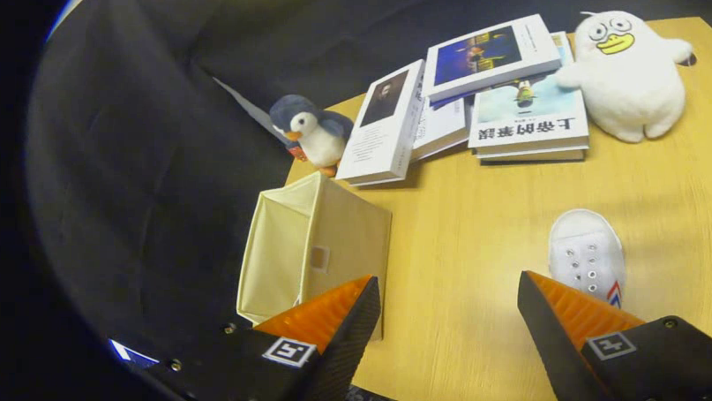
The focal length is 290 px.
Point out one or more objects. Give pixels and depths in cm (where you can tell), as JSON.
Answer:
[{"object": "small penguin toy", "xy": [311, 132], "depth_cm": 61.1}, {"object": "storage box", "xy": [311, 252], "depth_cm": 37.4}, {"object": "wooden table", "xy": [695, 207]}, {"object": "white duck plush", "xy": [632, 76], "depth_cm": 18.1}]

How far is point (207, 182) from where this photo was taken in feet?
3.525

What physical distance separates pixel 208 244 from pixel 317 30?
3.108ft

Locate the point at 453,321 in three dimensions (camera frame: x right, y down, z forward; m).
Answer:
(0.123, 0.201, 0.365)

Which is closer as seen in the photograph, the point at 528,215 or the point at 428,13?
the point at 528,215

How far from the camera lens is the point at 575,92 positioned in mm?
280

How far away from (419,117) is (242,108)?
3.217 ft

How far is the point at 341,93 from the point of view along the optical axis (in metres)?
0.934

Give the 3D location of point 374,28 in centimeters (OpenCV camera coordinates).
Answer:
(1.4, -50.1, 62.9)

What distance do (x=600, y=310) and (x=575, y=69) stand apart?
361 mm

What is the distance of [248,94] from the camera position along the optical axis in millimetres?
1109

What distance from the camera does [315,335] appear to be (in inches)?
4.03

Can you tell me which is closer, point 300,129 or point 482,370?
point 482,370

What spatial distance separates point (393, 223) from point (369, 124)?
23.3cm

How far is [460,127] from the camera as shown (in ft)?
1.332

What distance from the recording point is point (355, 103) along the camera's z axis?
85.8 cm

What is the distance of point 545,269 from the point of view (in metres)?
0.301

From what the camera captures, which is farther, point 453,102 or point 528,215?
point 453,102
